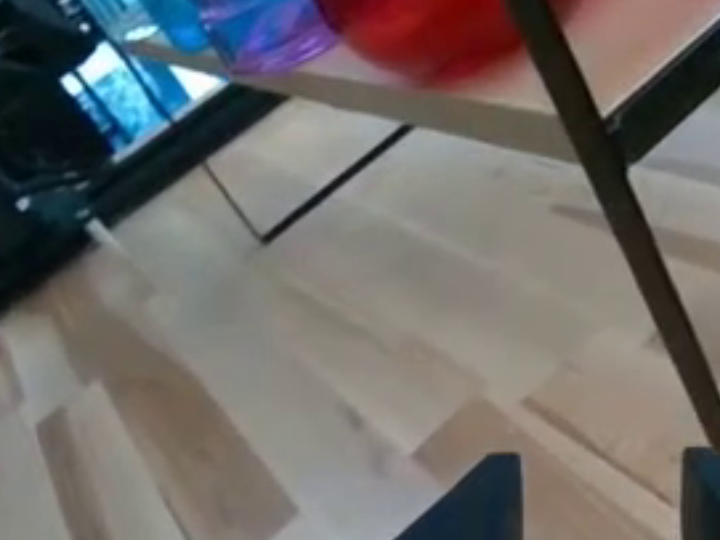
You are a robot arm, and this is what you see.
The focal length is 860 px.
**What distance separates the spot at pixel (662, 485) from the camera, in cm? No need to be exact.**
about 26 centimeters

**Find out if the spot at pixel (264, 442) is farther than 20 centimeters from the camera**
yes

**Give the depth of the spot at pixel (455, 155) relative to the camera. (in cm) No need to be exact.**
about 53 centimeters

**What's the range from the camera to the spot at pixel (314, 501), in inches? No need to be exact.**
about 14 inches

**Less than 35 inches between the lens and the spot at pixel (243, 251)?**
yes

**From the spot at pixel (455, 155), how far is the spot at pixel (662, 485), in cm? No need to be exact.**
about 30 centimeters

